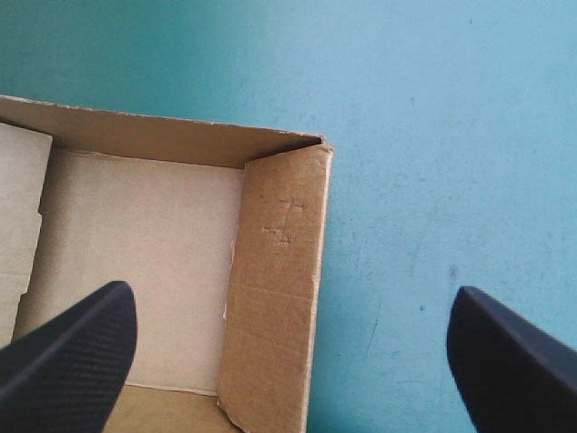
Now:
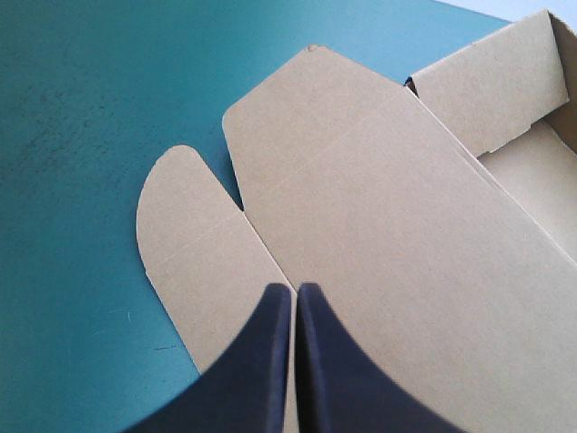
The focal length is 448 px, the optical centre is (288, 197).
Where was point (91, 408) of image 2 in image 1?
out of view
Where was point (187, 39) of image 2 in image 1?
[163, 55]
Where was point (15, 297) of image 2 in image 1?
out of view
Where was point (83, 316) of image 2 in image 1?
out of view
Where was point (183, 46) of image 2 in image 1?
[161, 68]
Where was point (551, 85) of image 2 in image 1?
out of view
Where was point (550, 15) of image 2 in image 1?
out of view
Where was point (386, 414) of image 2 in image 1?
on the gripper
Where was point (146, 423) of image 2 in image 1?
on the gripper
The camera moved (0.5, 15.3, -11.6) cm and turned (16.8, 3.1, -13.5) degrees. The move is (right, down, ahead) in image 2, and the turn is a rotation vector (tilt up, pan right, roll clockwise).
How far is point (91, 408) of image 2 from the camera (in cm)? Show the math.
Same point in image 1: out of view, so can't triangulate
Depth ≈ 34.2 cm
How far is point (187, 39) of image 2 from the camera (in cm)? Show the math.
Same point in image 1: (163, 55)
Lens distortion: small
With the camera's turn undone = (163, 55) rotated by (-16.8, -3.1, 13.5) degrees = (165, 162)
Disparity in y = 162 - 39 = 123 px
Pixels from centre = 162 - 197 = -35 px
Depth = (focal length · move down - pixels from centre · move ahead) / disparity = (448 · 15.3 - (-35) · (-11.6)) / 123 = (6854.4 - 406) / 123 = 6448.4 / 123 = 52.4 cm
